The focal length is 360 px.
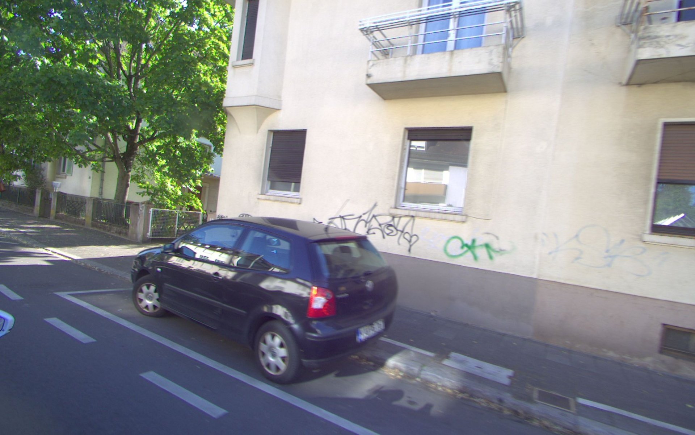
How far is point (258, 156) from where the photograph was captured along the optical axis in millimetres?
8795

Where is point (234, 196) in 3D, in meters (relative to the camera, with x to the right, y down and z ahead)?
(-2.96, -0.77, 9.21)

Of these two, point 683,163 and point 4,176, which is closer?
point 683,163

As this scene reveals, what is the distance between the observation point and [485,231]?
6.12m

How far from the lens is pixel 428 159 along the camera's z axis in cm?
1153

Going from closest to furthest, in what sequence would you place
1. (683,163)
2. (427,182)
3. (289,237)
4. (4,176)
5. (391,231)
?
(289,237) < (683,163) < (391,231) < (427,182) < (4,176)

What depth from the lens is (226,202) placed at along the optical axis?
9354 mm

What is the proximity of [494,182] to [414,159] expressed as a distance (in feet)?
14.9

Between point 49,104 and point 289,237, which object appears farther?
point 49,104

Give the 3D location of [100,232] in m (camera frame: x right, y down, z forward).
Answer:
(-8.43, 0.19, 12.12)

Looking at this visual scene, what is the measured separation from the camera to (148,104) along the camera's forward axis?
866 cm

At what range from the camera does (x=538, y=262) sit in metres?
5.71

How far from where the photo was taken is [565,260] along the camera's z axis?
5.52 metres

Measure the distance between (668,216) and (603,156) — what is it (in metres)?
1.25

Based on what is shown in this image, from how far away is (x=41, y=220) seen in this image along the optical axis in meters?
14.1

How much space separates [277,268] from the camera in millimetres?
4605

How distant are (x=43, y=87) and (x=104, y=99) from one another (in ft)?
3.77

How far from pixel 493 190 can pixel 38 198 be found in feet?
58.6

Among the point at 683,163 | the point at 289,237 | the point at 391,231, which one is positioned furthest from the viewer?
the point at 391,231

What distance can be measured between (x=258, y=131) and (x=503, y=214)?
5.95m

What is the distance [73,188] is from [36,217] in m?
3.43

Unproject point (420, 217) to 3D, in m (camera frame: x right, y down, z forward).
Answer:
(1.33, -0.17, 6.64)

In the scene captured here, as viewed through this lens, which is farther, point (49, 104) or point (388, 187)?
point (49, 104)
